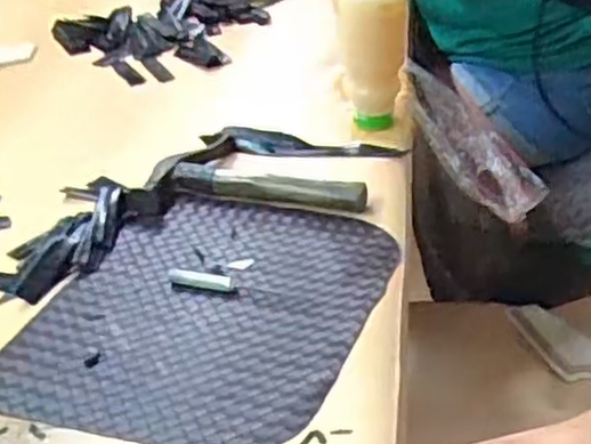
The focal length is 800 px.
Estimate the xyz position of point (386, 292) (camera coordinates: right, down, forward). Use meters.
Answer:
(0.069, 0.054, 0.604)

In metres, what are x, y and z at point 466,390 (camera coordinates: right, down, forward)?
(0.217, 0.216, 0.996)

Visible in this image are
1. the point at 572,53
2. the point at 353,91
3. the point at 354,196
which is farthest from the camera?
the point at 572,53

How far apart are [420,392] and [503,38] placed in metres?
0.468

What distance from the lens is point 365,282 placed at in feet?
2.013

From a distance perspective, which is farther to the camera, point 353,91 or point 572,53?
point 572,53

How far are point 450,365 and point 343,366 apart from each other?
0.533 metres

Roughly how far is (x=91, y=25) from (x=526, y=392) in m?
0.728

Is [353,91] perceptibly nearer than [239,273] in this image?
No

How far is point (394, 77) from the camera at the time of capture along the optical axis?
81.7cm

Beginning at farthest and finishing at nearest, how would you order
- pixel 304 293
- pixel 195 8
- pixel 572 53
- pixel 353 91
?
pixel 195 8 → pixel 572 53 → pixel 353 91 → pixel 304 293

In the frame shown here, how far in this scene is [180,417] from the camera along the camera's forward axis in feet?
1.739

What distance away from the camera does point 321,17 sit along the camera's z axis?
107.6 cm

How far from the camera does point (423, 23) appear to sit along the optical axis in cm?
106.6

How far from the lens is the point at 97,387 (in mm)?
562

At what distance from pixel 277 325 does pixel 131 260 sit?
151 mm

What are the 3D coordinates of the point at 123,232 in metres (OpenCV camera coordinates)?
(-0.141, 0.010, 0.700)

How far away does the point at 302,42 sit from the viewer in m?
1.009

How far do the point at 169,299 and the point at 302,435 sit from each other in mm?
179

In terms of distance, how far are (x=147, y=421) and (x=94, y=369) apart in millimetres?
68

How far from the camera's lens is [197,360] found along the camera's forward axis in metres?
0.569

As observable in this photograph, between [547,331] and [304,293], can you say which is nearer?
[304,293]

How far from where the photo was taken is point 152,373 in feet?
1.859
